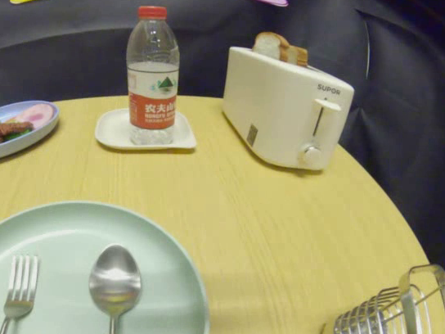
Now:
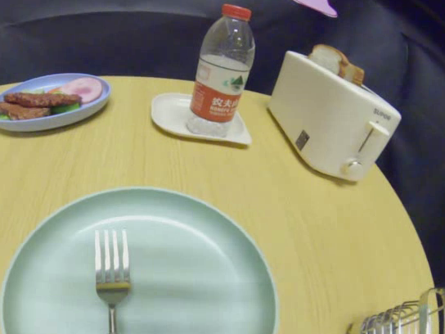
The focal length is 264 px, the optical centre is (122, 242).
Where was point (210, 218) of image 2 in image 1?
[136, 225]
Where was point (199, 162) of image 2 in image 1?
[138, 172]
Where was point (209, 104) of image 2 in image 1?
[143, 112]
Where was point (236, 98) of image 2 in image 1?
[170, 102]
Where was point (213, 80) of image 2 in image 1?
[141, 87]
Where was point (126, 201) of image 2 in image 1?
[52, 218]
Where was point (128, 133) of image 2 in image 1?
[71, 153]
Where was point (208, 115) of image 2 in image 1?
[144, 123]
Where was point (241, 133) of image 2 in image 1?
[187, 138]
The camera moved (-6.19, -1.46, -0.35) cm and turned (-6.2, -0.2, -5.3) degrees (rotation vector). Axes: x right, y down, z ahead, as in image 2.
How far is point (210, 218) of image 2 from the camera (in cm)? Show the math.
Same point in image 1: (136, 225)
Lens distortion: too large to triangulate
Estimated depth ≈ 22.1 cm
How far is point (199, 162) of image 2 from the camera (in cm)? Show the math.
Same point in image 1: (138, 172)
Lens distortion: too large to triangulate
Estimated depth ≈ 29.6 cm
